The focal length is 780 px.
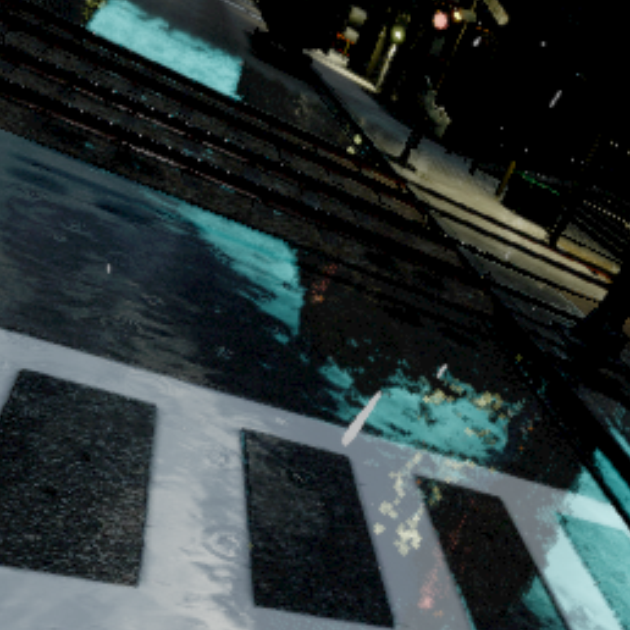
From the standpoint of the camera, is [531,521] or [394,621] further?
[531,521]

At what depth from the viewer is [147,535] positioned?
4.39 m

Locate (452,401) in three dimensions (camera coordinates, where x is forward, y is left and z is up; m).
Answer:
(7.98, -1.45, -0.91)

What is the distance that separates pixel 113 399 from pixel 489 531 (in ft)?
9.28

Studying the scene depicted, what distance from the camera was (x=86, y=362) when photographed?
5.92 m

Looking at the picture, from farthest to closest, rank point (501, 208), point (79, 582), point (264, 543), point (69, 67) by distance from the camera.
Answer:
point (501, 208), point (69, 67), point (264, 543), point (79, 582)

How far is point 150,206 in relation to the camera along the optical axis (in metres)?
9.81

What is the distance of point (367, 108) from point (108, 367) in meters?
27.4

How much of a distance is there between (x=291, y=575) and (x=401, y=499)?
4.86ft

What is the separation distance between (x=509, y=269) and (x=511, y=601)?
10311mm

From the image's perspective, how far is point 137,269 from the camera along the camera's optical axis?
7.88 m

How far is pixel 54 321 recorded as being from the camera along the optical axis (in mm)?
6320

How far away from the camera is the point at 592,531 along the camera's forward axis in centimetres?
642

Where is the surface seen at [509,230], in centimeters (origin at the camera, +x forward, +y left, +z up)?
(1924, -486, 205)

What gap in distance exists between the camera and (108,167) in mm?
10489

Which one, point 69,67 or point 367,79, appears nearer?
point 69,67

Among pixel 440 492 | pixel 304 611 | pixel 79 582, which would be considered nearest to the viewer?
pixel 79 582

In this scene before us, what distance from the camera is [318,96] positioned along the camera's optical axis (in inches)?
1184

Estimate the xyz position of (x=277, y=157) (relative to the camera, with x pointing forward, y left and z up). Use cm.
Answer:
(1549, 51, 278)

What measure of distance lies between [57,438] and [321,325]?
3.89 m

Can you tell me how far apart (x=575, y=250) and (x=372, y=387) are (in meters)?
17.6

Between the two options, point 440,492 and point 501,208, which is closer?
point 440,492

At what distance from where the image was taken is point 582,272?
17579mm
